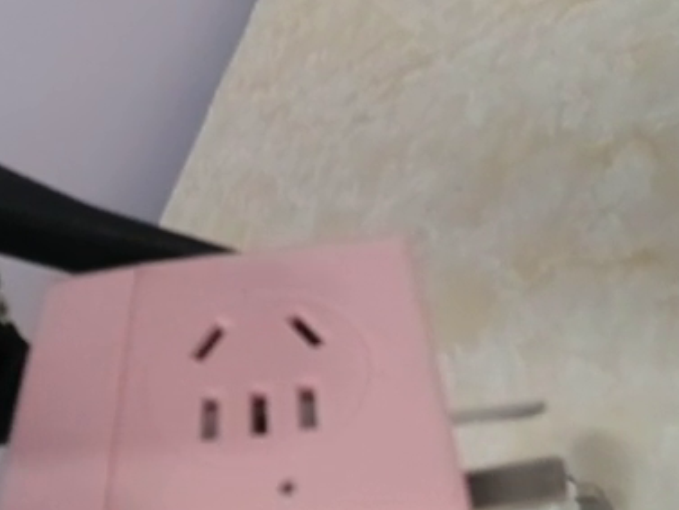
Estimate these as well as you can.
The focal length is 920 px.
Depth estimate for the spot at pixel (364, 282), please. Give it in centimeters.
13.4 cm
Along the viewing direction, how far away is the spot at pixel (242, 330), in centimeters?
12.8 cm
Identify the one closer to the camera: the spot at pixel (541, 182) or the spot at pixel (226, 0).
The spot at pixel (541, 182)
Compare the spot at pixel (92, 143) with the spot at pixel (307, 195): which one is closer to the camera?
The spot at pixel (307, 195)
